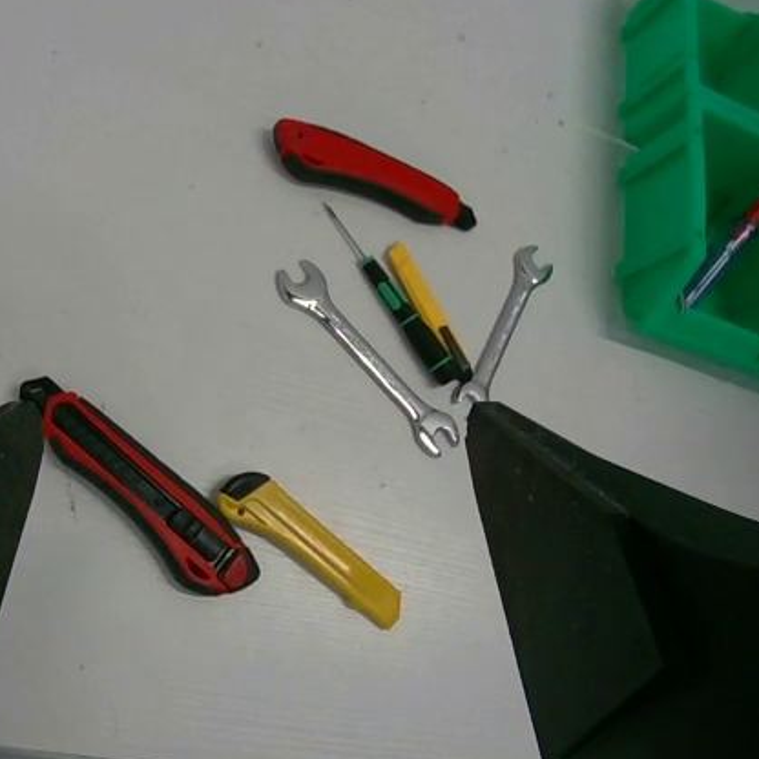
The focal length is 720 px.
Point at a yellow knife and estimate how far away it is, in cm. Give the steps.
Location: (309, 550)
Edges: (225, 482), (401, 607)
Apparent span = sqrt((401 - 225)^2 + (607 - 482)^2) = 216 px
True span: about 12.5 cm
Distance = focal length * true span / apparent span = 720 * 12.5 / 216 = 41.7 cm
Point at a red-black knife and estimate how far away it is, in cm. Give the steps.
Location: (148, 493)
Edges: (39, 380), (240, 589)
Apparent span = sqrt((240 - 39)^2 + (589 - 380)^2) = 290 px
True span: about 15.1 cm
Distance = focal length * true span / apparent span = 720 * 15.1 / 290 = 37.5 cm
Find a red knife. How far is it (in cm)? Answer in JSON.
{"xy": [367, 174], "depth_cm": 47.1}
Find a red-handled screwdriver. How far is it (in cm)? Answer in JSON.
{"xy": [747, 223], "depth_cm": 53.2}
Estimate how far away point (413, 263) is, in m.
0.478
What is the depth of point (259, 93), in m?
0.491
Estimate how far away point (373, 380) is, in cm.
45.0
